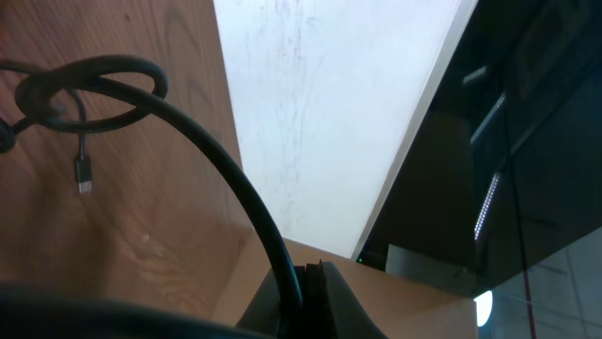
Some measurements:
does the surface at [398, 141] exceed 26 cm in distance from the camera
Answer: yes
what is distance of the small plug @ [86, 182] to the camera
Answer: about 33.9 cm
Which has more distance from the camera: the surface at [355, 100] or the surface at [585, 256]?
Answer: the surface at [585, 256]
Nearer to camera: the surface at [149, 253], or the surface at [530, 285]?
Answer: the surface at [149, 253]
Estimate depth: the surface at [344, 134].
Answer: about 61.5 cm
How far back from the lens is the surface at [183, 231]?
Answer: about 59.5 cm
